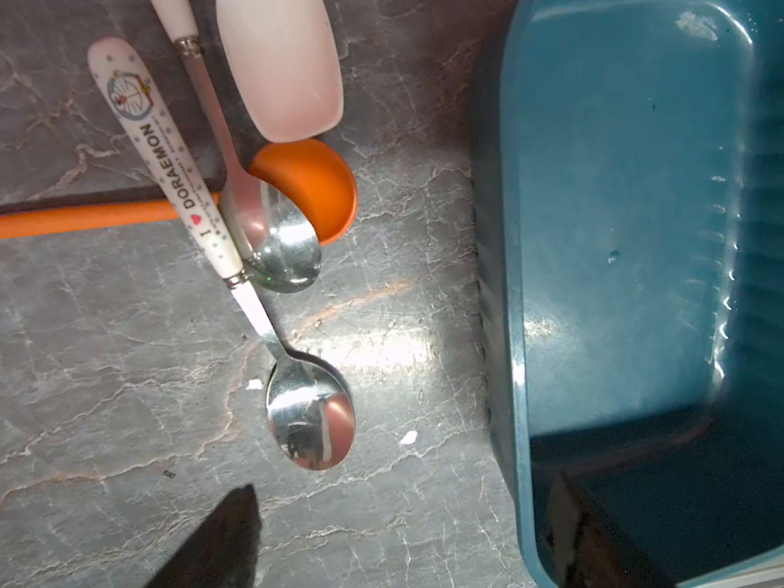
**Say whether the arm needs to shift left or right to align with the orange spoon seen at x=307, y=188. Tell me briefly.**
Left, that's it.

**pointing line of jaws within 1 in of the Doraemon-handled spoon seen at x=307, y=411
Answer yes or no.**
No

**The pink spoon seen at x=281, y=67, left or right of the fingertips, and how much? Measure in inches. Tell me briefly.**
For the pink spoon seen at x=281, y=67: 1.7 in to the left.

**sideways offset the storage box seen at x=632, y=209 vs gripper
Measure in inches. Tell me briefly.**
I'd say 4.2 in to the right.

**How much approach distance remains between the fingertips and the pink spoon seen at x=281, y=67? Measure in inches. Tell me briefly.**
4.1 in forward.

